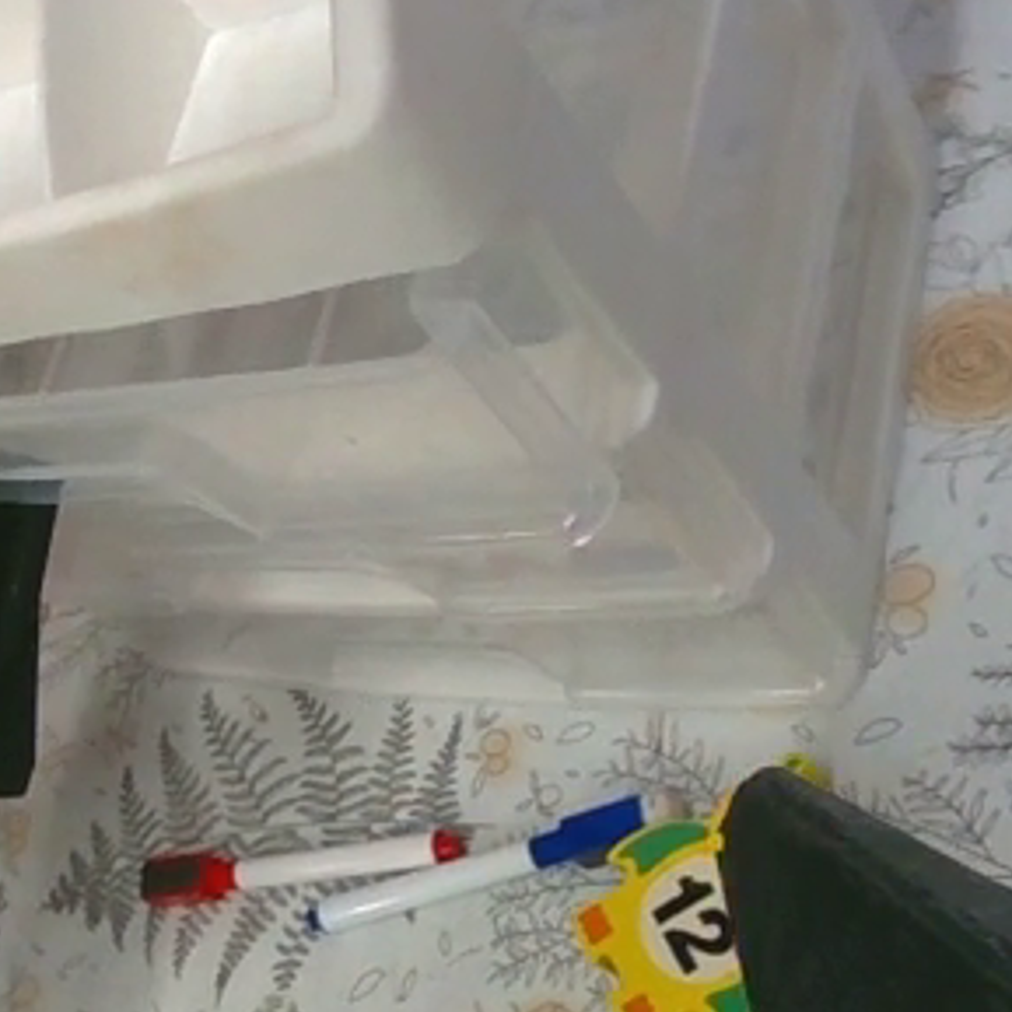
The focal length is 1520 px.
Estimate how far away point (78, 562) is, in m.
0.380
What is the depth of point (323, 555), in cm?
35.2
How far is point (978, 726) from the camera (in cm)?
35.6
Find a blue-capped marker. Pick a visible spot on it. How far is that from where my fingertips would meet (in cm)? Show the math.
Where the fingertips would meet: at (289, 803), depth ≈ 14.9 cm
Blue-capped marker: at (607, 824), depth ≈ 38.7 cm
Ahead = object depth - fingertip depth = 38.7 - 14.9 = 23.8 cm
Right of the fingertips ≈ 8.0 cm
Down from the fingertips ≈ 3.5 cm
Total distance = √(ahead² + right² + down²) = √(23.8² + 8.0² + 3.5²) = 25.4 cm
